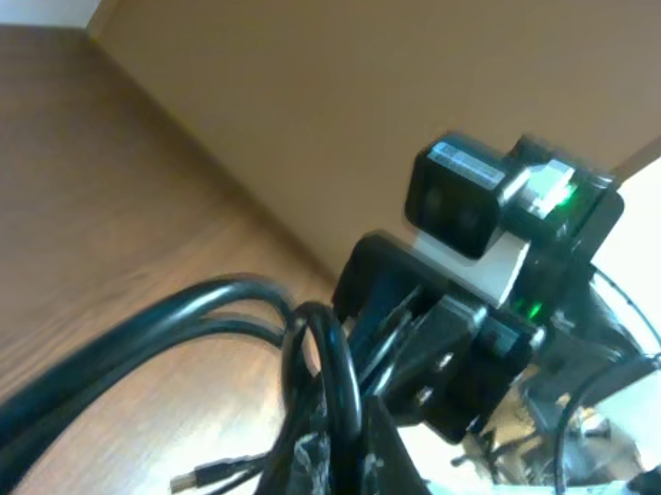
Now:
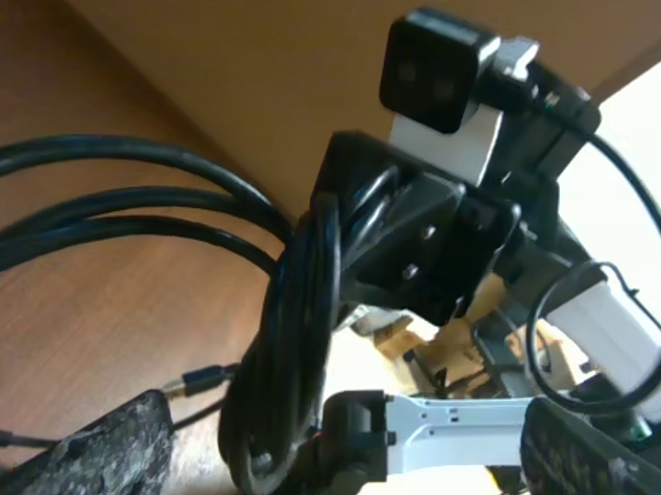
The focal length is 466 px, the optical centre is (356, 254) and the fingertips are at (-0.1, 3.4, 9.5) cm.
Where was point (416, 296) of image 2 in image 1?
[431, 411]
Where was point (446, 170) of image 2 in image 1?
[469, 286]
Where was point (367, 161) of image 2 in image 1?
[389, 272]
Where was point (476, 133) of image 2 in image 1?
[501, 253]
